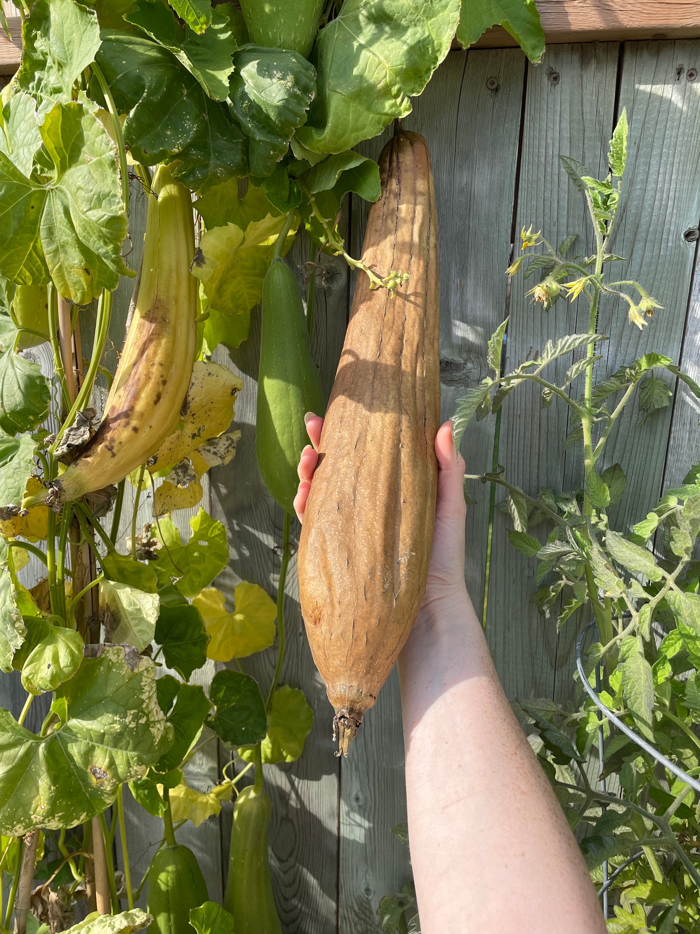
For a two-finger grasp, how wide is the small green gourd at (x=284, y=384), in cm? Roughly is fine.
5 cm
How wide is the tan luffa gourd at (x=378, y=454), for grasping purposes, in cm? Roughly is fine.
8 cm
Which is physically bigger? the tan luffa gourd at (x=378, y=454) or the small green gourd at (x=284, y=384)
the tan luffa gourd
